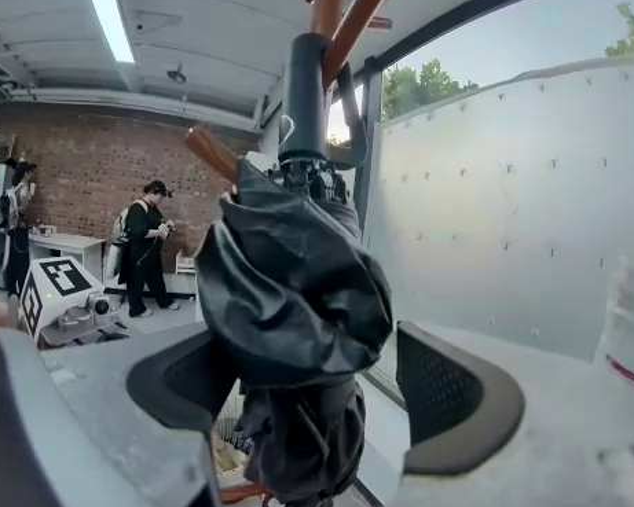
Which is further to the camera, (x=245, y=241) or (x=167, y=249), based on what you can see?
(x=167, y=249)

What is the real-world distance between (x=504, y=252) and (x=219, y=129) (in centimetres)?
292.2

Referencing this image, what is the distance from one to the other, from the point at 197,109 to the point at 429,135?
2435 millimetres

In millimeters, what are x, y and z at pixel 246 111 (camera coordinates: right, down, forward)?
(-958, -1868, 2299)

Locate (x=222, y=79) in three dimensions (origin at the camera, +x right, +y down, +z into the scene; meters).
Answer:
(-1.052, -1.850, 1.648)

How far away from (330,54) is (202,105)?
2.703 metres

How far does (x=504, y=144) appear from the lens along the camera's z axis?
58.5 cm

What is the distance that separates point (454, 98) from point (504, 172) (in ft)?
1.553

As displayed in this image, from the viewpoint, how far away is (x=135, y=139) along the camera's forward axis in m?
1.808

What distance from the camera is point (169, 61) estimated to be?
123.2cm

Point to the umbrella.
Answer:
(292,287)

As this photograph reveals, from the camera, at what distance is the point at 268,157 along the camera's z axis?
70.00 inches

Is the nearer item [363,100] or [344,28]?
[344,28]

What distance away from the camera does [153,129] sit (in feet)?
6.128

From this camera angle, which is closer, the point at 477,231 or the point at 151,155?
the point at 477,231

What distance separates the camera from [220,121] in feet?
6.764

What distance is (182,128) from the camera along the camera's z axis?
2.013 metres

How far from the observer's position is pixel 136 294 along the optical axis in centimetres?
165.9
